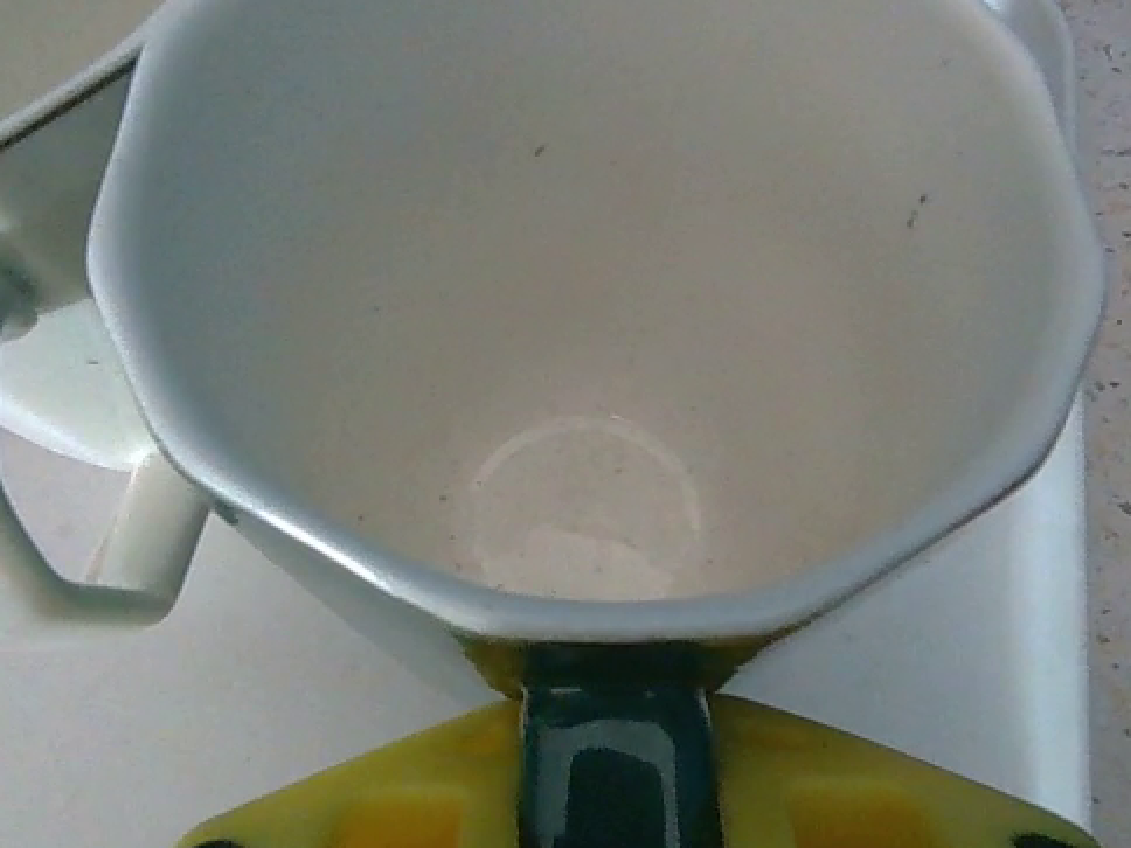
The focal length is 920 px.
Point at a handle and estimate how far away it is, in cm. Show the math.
Location: (620, 818)
Edge pixels: (519, 816), (718, 816)
Span in the image = 718 - 519 = 199 px
True span ~ 1.4 cm
Distance = focal length * true span / span in the image = 920 * 1.4 / 199 = 6.5 cm
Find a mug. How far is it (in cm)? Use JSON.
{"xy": [594, 251], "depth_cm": 13.0}
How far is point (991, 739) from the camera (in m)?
0.160
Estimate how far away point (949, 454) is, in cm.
8.3
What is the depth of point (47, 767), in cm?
16.4
